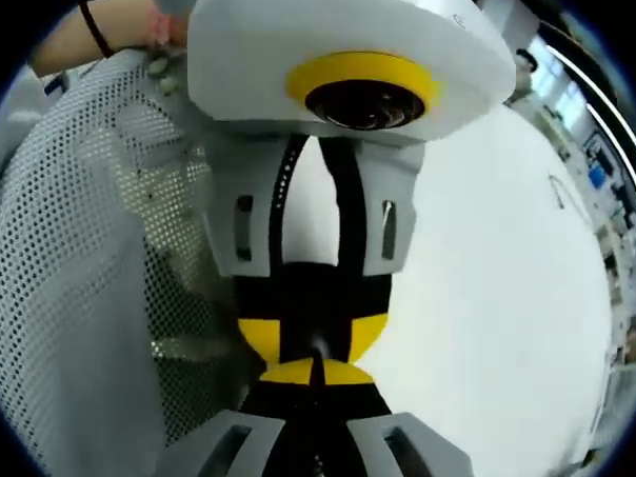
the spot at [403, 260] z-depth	102 mm
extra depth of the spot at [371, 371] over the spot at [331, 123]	61 mm
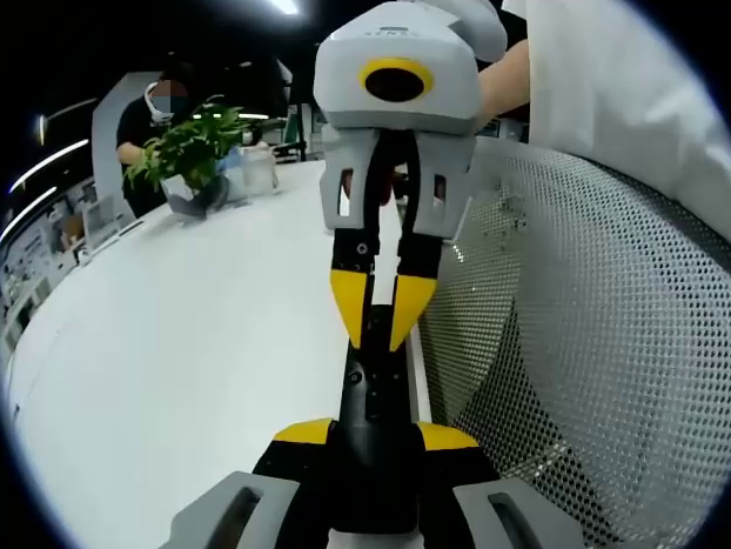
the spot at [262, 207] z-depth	507 mm
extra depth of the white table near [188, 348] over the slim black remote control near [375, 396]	59 mm
